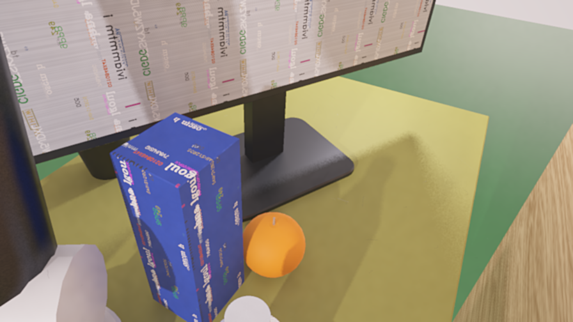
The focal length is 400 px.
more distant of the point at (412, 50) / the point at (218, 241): The point at (412, 50)
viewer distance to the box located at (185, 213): 29.3 cm
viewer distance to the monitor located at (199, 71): 44.7 cm
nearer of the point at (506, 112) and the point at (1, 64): The point at (1, 64)
